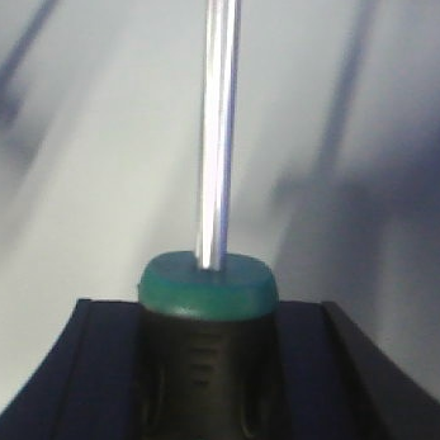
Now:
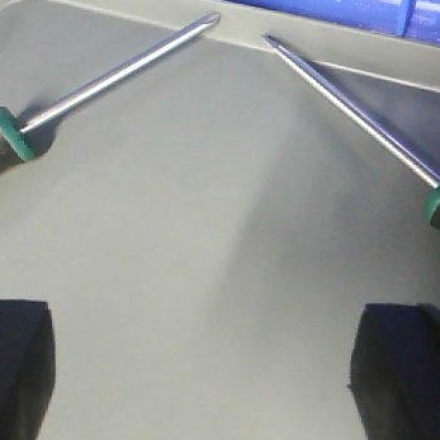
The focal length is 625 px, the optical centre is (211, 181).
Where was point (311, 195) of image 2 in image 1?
[310, 131]
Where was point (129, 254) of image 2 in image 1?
[77, 213]
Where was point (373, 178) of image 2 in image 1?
[392, 105]
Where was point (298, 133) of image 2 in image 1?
[293, 47]
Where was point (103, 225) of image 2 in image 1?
[43, 175]
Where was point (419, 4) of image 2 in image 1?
out of view
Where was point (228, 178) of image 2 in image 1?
hidden
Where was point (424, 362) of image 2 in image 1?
on the gripper
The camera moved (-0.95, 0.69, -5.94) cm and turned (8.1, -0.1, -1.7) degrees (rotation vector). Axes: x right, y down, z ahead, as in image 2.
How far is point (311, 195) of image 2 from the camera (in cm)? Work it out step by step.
Same point in image 1: (310, 131)
Lens distortion: small
Without the rotation = (310, 131) rotated by (-8.1, 0.1, 1.7) degrees = (311, 222)
Parallax in y = 222 - 195 = 27 px
Pixels from centre = 222 - 181 = 41 px
Depth = (focal length * move down - pixels from centre * move ahead) / parallax = (625 * 0.69 - 41 * (-5.94)) / 27 = (431.25 - (-243.54)) / 27 = 674.79 / 27 = 25.0 cm
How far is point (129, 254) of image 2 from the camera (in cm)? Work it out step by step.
Same point in image 1: (77, 213)
Lens distortion: small
Without the rotation = (77, 213) rotated by (-8.1, 0.1, 1.7) degrees = (74, 299)
Parallax in x = 74 - 129 = -55 px
Pixels from centre = 74 - 211 = -137 px
Depth = (focal length * move right - pixels from centre * move ahead) / parallax = (625 * (-0.95) - (-137) * (-5.94)) / (-55) = (-593.75 - 813.78) / (-55) = -1407.53 / (-55) = 25.6 cm
